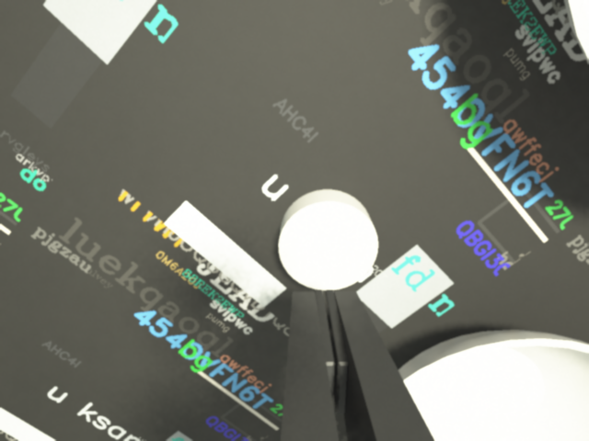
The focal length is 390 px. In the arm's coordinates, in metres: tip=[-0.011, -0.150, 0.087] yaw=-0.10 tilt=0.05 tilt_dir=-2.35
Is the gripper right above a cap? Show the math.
Cap: pixel (327, 240)
Spot straight below the gripper: (317, 247)
Error right in the image ≈ 0.004 m
Error up in the image ≈ 0.003 m
Image right, in the arm's axes = (cos(yaw), sin(yaw)) = (cos(-0.10), sin(-0.10)) = (0.995, -0.100)
Image up, in the arm's axes = (-sin(yaw), cos(yaw)) = (0.100, 0.995)
Move = error right · image right + error up · image up = 0.004 · (0.995, -0.100) + 0.003 · (0.100, 0.995) = (0.004, 0.003) m
New position = tip + move = (-0.011, -0.150) + (0.004, 0.003) = (-0.007, -0.147) m
Distance to move = √(0.004² + 0.003²) = 0.005 m
Lined up (within 0.02 m)? 0.005 < 0.02, so yes
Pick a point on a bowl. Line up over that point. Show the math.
Bowl: pixel (502, 387)
Spot straight below the gripper: (317, 247)
Error right in the image ≈ 0.095 m
Error up in the image ≈ -0.082 m
Image right, in the arm's axes = (cos(yaw), sin(yaw)) = (cos(-0.10), sin(-0.10)) = (0.995, -0.100)
Image up, in the arm's axes = (-sin(yaw), cos(yaw)) = (0.100, 0.995)
Move = error right · image right + error up · image up = 0.095 · (0.995, -0.100) + (-0.082) · (0.100, 0.995) = (0.086, -0.091) m
New position = tip + move = (-0.011, -0.150) + (0.086, -0.091) = (0.075, -0.241) m
Distance to move = √(0.086² + (-0.091)²) = 0.125 m
Already lined up (within 0.02 m)? 0.125 ≥ 0.02, so no
